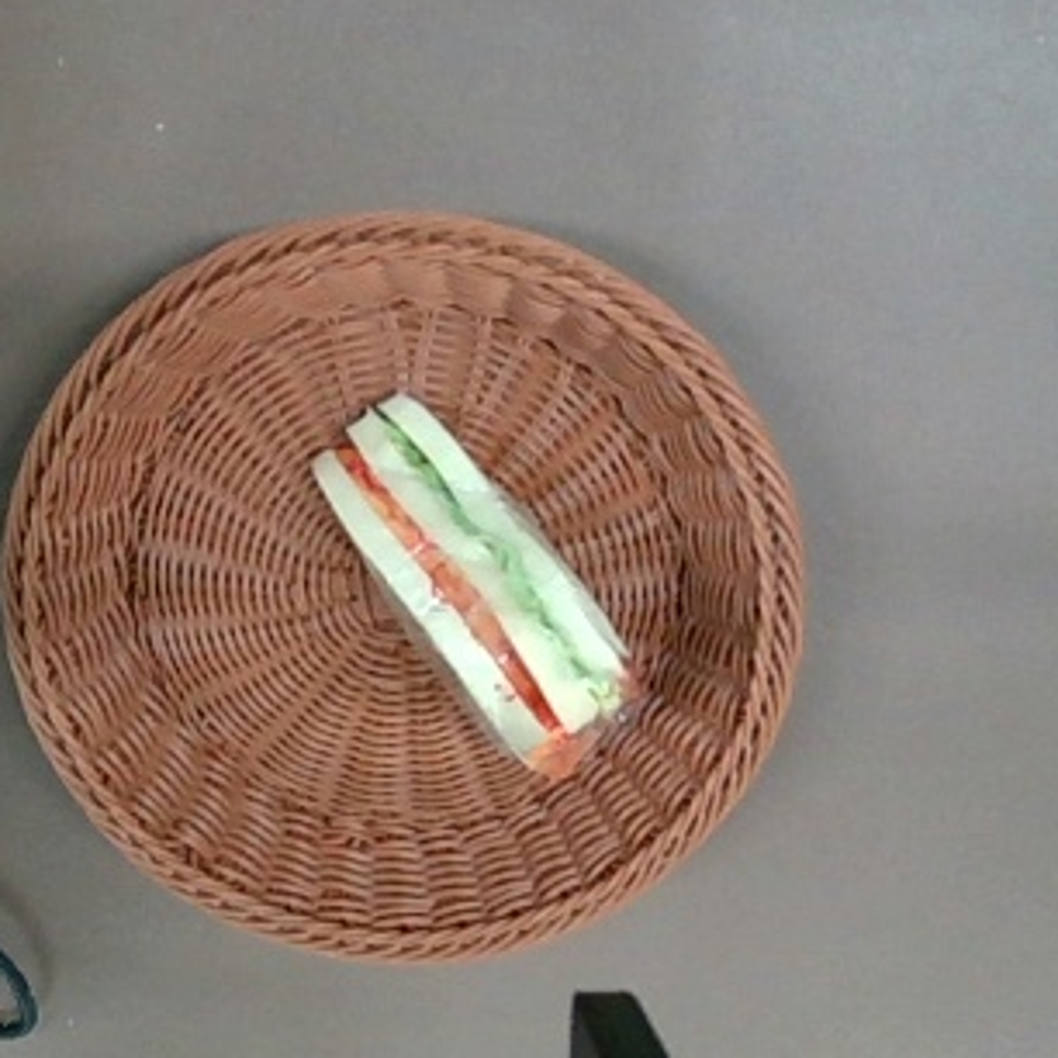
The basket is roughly 29.1 cm across.
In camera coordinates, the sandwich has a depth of 44.8 cm.
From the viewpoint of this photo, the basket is 54.5 cm away.
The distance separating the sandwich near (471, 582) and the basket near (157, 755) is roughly 17.0 cm.
